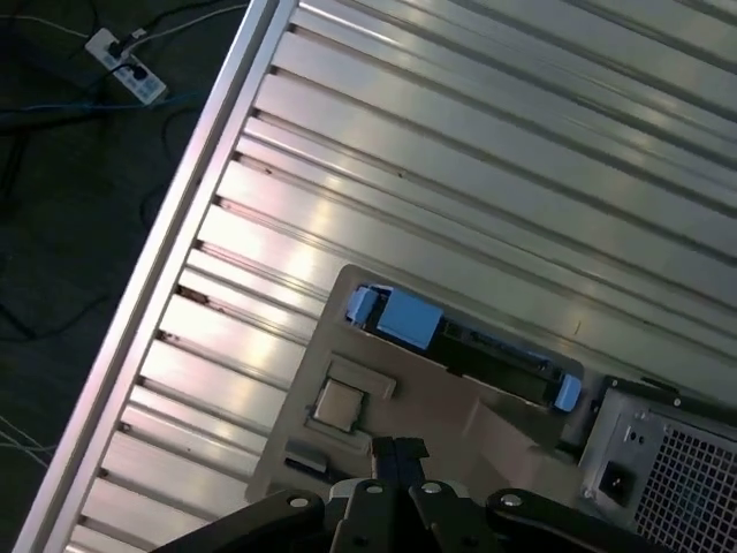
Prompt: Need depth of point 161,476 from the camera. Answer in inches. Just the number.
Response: 14.4

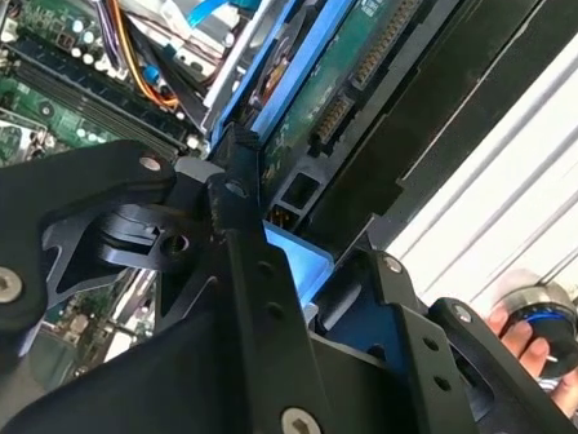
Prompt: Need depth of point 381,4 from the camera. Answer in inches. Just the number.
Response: 4.6

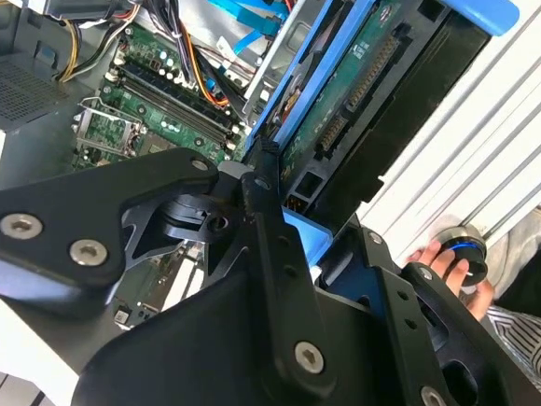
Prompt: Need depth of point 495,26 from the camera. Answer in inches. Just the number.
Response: 3.6

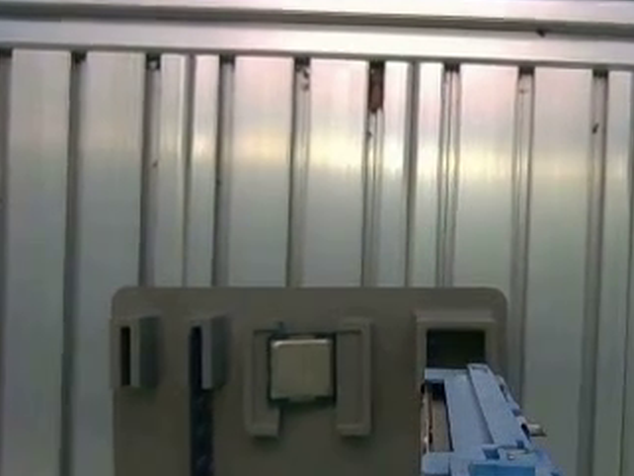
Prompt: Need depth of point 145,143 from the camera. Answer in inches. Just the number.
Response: 17.4

